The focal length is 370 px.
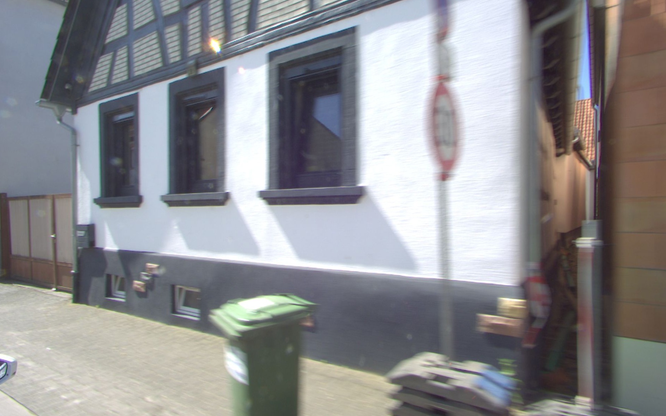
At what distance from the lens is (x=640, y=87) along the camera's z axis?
8.65 ft

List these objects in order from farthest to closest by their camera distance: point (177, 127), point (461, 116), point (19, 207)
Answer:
point (19, 207) → point (177, 127) → point (461, 116)

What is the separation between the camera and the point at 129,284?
5493 mm

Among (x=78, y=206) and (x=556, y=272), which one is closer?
(x=556, y=272)

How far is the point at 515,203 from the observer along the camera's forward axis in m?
2.69

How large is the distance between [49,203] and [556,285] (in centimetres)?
939

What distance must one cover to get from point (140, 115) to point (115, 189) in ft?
4.54

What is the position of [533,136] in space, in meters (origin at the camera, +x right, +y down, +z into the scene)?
(1.66, -0.57, 3.03)

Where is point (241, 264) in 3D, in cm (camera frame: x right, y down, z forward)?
(-104, 62, 424)

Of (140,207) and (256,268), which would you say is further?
(140,207)

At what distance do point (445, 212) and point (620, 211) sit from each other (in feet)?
4.93

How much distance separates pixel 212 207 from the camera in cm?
462

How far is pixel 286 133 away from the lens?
157 inches

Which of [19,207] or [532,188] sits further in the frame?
[19,207]

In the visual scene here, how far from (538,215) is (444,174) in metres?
1.11

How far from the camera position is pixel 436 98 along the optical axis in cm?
232

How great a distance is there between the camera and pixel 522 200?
2.82 m

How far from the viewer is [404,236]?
3186mm

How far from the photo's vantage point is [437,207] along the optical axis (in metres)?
3.03

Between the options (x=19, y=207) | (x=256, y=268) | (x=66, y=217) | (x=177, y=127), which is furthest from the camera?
(x=19, y=207)

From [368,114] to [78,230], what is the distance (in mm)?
5595

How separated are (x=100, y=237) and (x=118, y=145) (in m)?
1.48

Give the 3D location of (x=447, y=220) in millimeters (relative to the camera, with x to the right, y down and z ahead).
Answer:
(791, 82, 2527)
